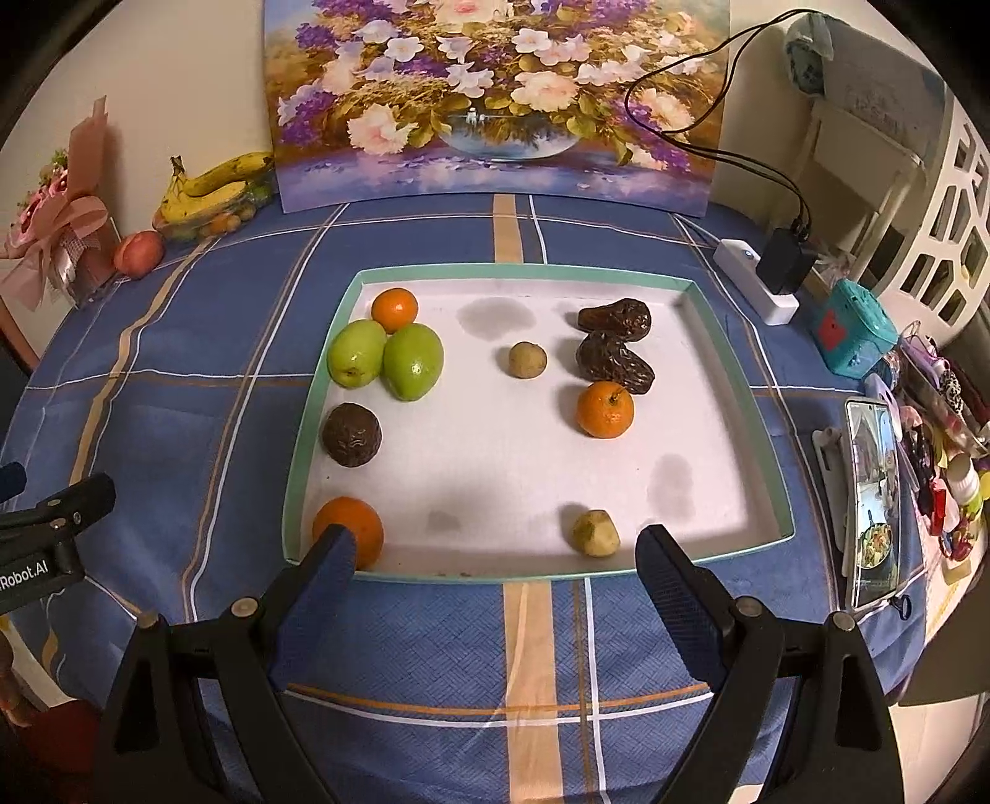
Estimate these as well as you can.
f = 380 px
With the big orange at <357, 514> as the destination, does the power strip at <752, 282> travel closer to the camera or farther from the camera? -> closer
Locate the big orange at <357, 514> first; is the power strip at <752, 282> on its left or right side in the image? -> right
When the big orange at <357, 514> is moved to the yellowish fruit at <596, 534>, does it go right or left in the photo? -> right
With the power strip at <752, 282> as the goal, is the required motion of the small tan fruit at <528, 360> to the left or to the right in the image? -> right
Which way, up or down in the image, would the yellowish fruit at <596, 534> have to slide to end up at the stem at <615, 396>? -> up
